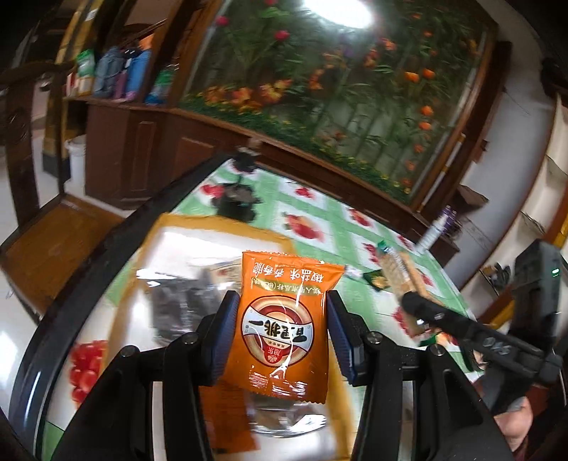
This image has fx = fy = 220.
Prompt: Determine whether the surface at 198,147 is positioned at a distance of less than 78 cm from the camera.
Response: no

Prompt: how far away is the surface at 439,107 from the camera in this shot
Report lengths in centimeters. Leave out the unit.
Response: 101.9

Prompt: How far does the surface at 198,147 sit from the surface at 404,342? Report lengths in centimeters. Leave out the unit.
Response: 134.5

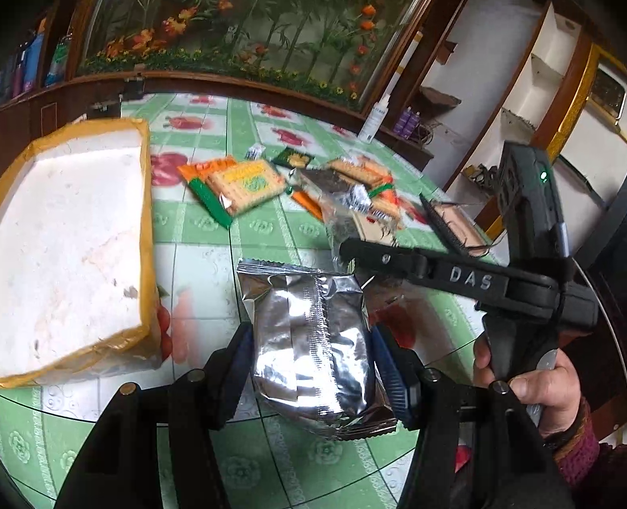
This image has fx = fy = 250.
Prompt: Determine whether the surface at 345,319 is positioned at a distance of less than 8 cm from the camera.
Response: no

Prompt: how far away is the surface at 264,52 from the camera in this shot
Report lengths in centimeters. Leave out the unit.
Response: 96.2

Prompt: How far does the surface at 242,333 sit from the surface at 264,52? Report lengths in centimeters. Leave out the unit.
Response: 142.2

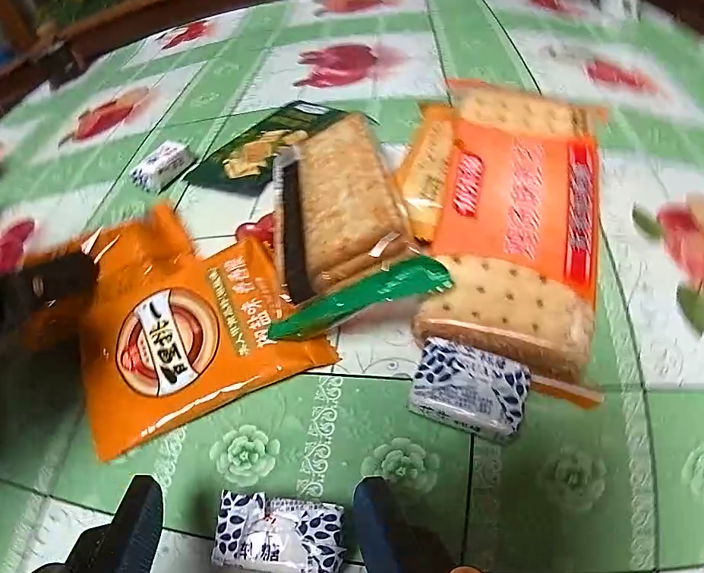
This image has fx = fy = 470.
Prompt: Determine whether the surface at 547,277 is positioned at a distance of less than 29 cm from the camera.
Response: yes

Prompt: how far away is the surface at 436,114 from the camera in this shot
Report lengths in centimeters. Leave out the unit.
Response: 21.5

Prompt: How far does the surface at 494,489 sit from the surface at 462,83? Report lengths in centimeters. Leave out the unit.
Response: 15.3

